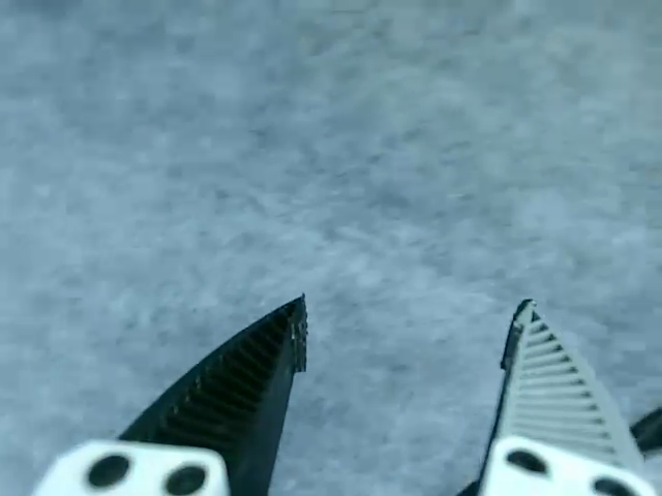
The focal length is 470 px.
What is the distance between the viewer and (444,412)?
162 millimetres

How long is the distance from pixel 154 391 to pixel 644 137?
0.182 metres

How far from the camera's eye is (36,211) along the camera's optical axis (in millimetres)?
162

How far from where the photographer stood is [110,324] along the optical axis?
0.169 m

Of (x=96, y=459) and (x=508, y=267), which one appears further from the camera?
(x=508, y=267)

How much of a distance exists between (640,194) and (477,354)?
2.75 inches

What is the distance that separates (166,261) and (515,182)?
0.386 ft

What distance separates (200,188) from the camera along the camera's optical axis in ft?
0.509

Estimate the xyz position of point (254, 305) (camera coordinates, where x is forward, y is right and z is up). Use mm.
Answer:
(162, -26, -20)

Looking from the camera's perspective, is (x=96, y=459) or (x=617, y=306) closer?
(x=96, y=459)

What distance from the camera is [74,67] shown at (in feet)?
0.495

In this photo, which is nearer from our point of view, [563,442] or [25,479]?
[563,442]

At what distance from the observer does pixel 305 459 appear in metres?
0.172

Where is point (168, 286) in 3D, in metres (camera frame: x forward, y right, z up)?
(0.164, -0.057, -0.014)

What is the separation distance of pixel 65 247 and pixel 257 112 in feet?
0.273

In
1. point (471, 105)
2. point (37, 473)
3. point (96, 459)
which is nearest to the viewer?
point (96, 459)

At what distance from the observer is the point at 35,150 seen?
0.158 m

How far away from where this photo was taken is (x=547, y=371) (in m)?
0.095

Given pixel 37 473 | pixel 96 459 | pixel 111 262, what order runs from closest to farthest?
pixel 96 459 → pixel 111 262 → pixel 37 473

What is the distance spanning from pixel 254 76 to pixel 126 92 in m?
0.042

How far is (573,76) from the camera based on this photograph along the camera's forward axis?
0.447 ft

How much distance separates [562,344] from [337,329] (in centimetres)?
7.5

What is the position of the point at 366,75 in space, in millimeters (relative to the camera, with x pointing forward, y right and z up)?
(142, 11, 52)
